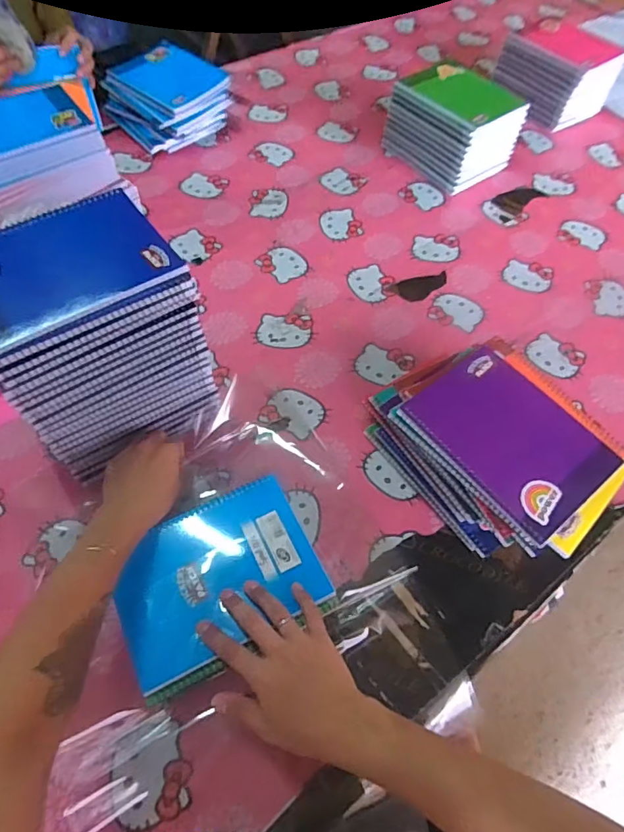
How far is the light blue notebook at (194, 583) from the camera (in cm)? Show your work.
Endpoints: (122, 632), (307, 535)
Real size ≈ 21.3 cm
Apparent size = √((307 - 122)² + (632 - 535)²) = 209 px
Focal length ≈ 510 px
Distance from the camera = focal length × real size / apparent size = 510 × 21.3 / 209 = 52.0 cm
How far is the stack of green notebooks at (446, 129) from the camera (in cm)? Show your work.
Endpoints: (393, 86), (509, 162)
Real size ≈ 26.7 cm
Apparent size = √((509 - 393)² + (162 - 86)²) = 139 px
Distance from the camera = focal length × real size / apparent size = 510 × 26.7 / 139 = 98.0 cm
